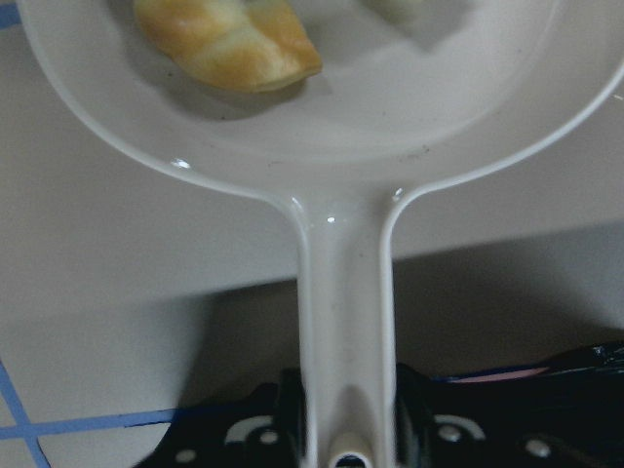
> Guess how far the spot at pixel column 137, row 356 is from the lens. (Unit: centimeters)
27.4
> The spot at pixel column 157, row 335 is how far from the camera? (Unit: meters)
0.269
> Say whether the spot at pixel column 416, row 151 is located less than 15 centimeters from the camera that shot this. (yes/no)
no
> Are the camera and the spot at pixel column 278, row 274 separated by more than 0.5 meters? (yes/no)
no
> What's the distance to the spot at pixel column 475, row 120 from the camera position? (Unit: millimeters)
192
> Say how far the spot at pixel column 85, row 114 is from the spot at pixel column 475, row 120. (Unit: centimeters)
15.4
